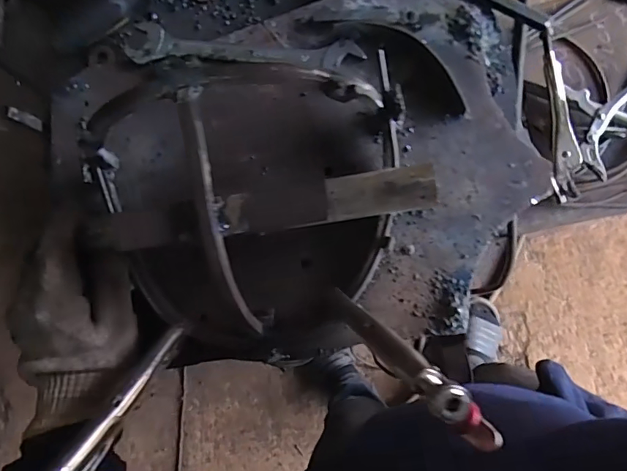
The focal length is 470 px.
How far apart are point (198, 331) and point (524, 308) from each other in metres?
0.968

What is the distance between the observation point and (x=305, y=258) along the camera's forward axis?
1.274 ft

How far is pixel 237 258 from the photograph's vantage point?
15.43 inches

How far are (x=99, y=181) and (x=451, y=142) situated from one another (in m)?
0.294

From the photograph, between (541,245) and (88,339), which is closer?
(88,339)

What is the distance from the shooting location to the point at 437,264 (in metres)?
0.370

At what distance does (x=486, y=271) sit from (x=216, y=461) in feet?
2.760

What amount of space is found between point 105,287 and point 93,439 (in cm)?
12.7

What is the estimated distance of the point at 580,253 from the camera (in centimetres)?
112.5

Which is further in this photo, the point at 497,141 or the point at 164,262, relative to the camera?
the point at 164,262

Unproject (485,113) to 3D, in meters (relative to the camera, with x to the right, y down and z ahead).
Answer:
(0.137, -0.097, 0.378)

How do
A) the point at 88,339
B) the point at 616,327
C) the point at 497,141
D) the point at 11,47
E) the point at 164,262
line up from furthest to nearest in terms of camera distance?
the point at 616,327 > the point at 11,47 > the point at 164,262 > the point at 497,141 > the point at 88,339

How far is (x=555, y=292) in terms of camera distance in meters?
1.126

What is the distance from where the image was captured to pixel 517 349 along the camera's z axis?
1133 millimetres

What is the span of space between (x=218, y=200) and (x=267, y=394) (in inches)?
39.44

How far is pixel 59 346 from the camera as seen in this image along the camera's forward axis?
0.332 metres

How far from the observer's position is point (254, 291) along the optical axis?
0.388 m

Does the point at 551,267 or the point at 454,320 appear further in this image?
the point at 551,267

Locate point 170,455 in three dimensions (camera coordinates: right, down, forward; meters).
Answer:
(-0.376, 0.576, 1.233)

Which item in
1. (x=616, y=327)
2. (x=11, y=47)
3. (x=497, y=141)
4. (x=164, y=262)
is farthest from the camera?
(x=616, y=327)

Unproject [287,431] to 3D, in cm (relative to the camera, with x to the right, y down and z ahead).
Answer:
(-6.5, 49.7, 119.1)

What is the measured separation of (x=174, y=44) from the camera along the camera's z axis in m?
0.429

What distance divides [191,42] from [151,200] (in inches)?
5.75
